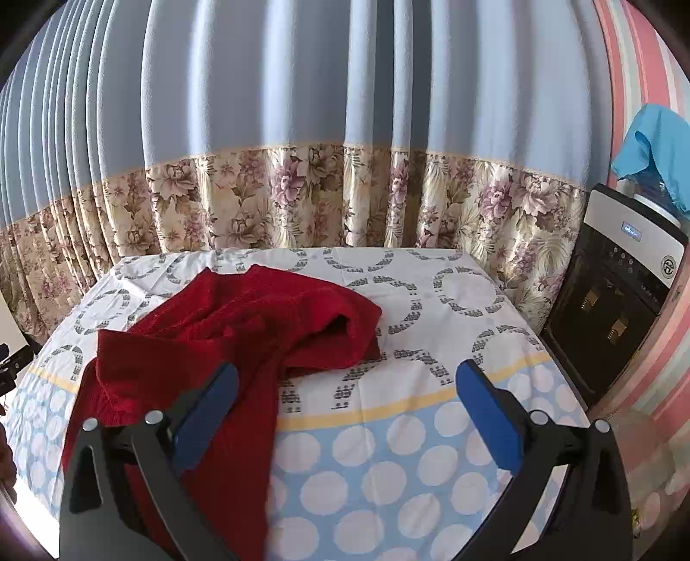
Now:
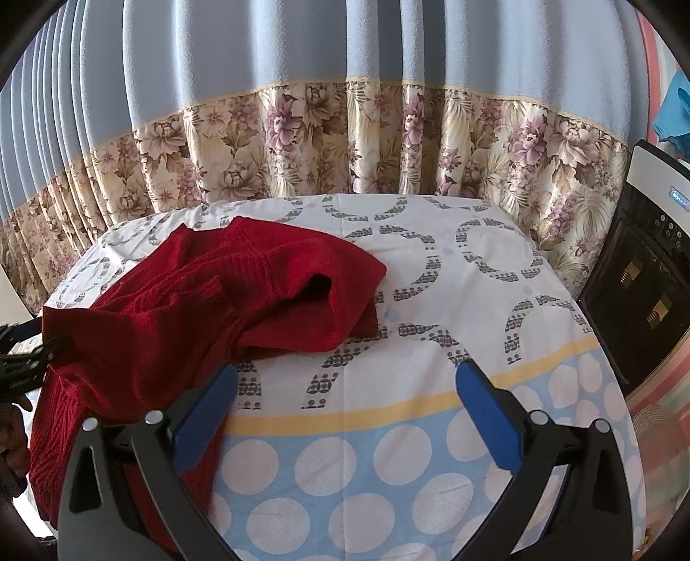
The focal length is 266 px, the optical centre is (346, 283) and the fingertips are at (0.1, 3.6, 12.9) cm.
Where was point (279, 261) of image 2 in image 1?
[305, 305]
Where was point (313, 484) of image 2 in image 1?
[347, 459]
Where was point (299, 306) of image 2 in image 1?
[324, 337]
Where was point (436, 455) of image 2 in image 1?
[429, 434]
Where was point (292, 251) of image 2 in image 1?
[313, 297]
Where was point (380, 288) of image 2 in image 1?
[378, 325]
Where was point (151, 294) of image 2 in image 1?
[202, 326]
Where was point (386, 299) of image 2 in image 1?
[383, 333]
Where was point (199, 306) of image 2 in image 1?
[247, 337]
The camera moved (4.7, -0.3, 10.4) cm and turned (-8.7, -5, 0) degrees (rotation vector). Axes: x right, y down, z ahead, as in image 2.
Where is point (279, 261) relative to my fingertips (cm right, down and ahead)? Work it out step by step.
In image 1: (305, 305)
Lens distortion: small
Corrected for the turn = (305, 305) rotated by (8.7, 5, 0) degrees = (329, 264)
Shift in x = 329 − 279 = 50 px
Pixels from centre = 329 − 346 = -17 px
Depth = (focal length × move right − pixels from centre × move ahead) ÷ shift = (266 × 4.7 − (-17) × 10.4) ÷ 50 = (1250.2 − (-176.8)) ÷ 50 = 1427 ÷ 50 = 28.5 cm
Right of the camera = (x − centre x) × depth ÷ focal length = (279 − 346) × 28.5 ÷ 266 = -7.2 cm
Down from the camera = (y − centre y) × depth ÷ focal length = (261 − 283) × 28.5 ÷ 266 = -2.4 cm
Offset = (right, down, depth) − fingertips = (-7.2, -2.4, 28.5) − (0.1, 3.6, 12.9) = (-7.3, -6.0, 15.6) cm
If I closed now, would that point be between the fingertips? no
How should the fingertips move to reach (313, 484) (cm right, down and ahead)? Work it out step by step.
In image 1: (347, 459)
Lens distortion: too large to triangulate
Depth ≈ 15.7 cm
Right of the camera ≈ -2.5 cm
Down from the camera ≈ 15.1 cm
Offset = (right, down, depth) − fingertips = (-2.5, 15.1, 15.7) − (0.1, 3.6, 12.9) = (-2.6, 11.5, 2.8) cm
If I closed now, would that point be between the fingertips? no
